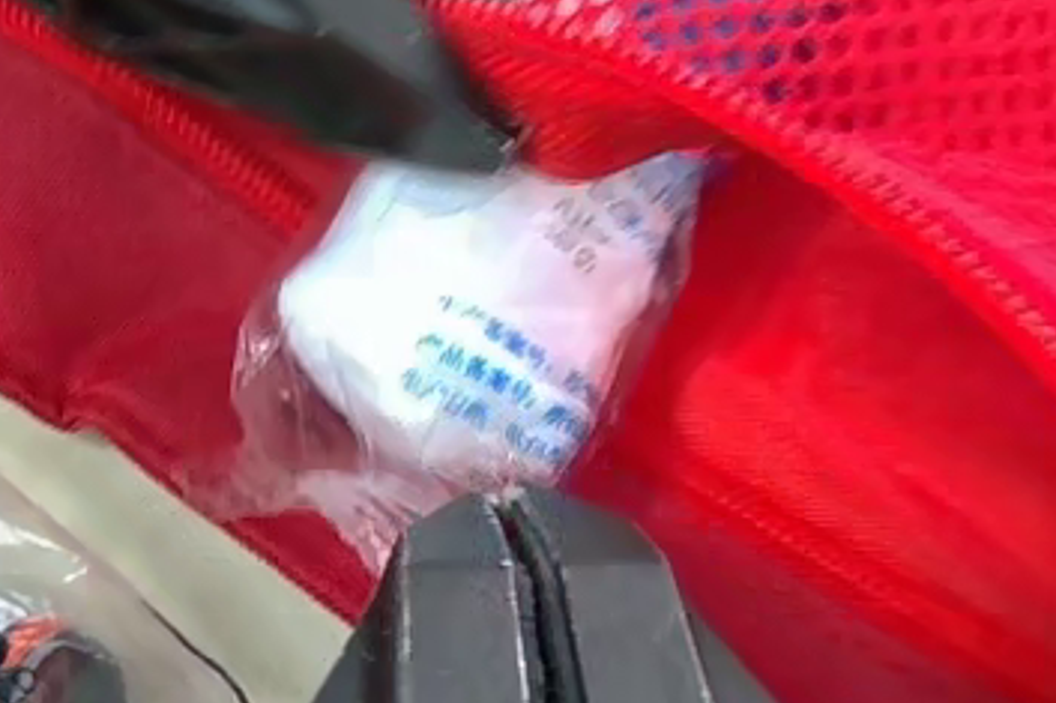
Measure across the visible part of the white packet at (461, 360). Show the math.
Actual size ≈ 4.2 cm
Edge pixels: (239, 368), (636, 355)
Apparent size = √((636 − 239)² + (368 − 355)²) = 397 px
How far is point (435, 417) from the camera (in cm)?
11.1
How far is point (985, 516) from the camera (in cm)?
10.9
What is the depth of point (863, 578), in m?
0.11
